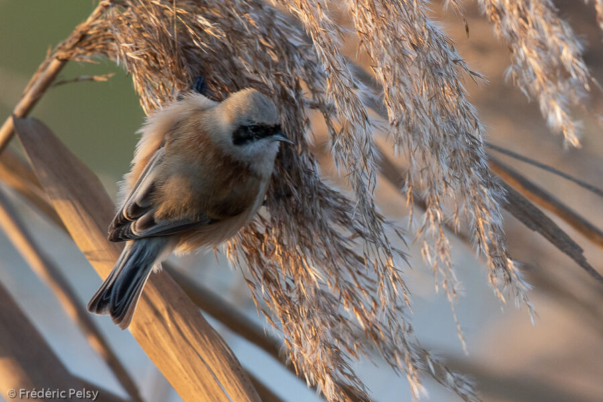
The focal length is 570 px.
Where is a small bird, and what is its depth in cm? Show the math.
Position in the image: (188, 187)
Edge pixels: (96, 311), (258, 92)
Size in pixels = √((258 - 96)² + (311 - 92)²) = 272 px
Physical size ≈ 10.3 cm
Distance = focal length × physical size / size in pixels = 570 × 10.3 / 272 = 21.6 cm
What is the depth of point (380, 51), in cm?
18.1
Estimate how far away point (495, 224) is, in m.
0.20
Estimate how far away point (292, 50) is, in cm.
21.3
